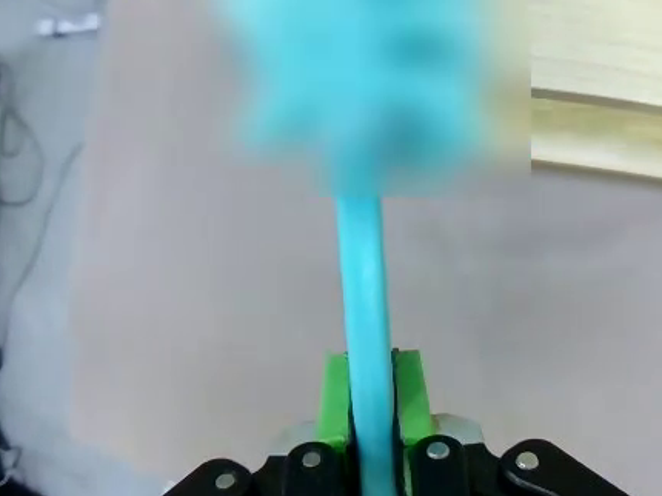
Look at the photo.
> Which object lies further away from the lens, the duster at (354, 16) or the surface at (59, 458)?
surface at (59, 458)
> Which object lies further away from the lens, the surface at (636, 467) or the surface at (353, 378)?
surface at (636, 467)
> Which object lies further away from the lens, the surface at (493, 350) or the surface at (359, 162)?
surface at (493, 350)
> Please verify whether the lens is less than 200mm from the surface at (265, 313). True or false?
false
